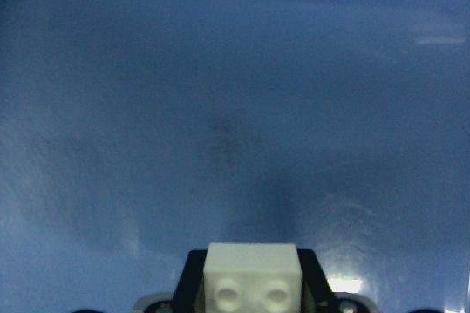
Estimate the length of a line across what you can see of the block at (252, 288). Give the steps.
Actual size ≈ 3.1 cm
Edge pixels: (204, 288), (300, 288)
Size in pixels = 300 - 204 = 96 px
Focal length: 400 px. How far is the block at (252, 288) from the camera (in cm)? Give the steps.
Depth = focal length × actual size / size in pixels = 400 × 3.1 / 96 = 12.9 cm
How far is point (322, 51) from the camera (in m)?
0.17
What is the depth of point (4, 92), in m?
0.16
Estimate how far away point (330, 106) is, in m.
0.17
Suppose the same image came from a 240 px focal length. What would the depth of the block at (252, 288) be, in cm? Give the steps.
Depth = focal length × actual size / size in pixels = 240 × 3.1 / 96 = 7.8 cm
